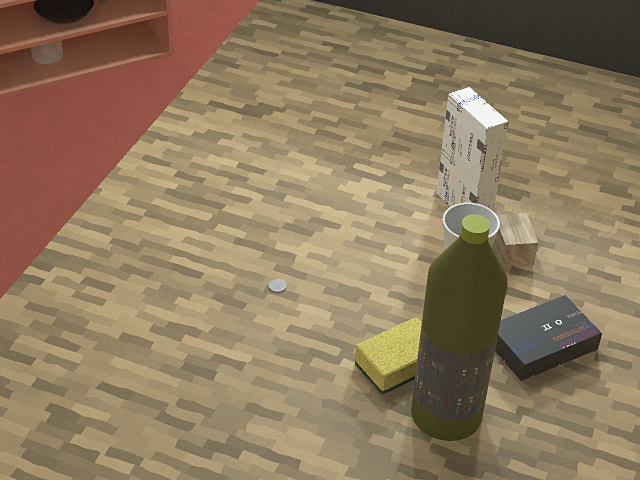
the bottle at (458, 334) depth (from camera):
132 cm
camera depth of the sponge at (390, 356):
149 cm
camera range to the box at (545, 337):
153 cm
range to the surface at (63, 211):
289 cm
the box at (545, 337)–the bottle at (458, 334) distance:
25 cm
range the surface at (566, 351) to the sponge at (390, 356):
23 cm
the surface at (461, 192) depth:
172 cm
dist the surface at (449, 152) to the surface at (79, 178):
149 cm
